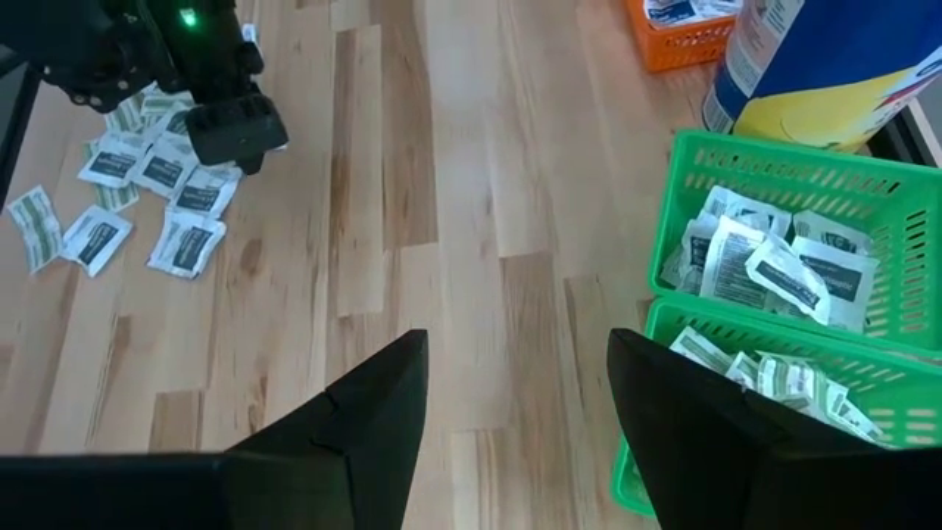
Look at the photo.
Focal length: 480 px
Query: If the image were cropped to keep only x >= width / 2, would the white packet at (96, 236) be cut out?
Result: yes
Query: Which side of the frame, right or left, holds the white packet at (96, 236)?
Result: left
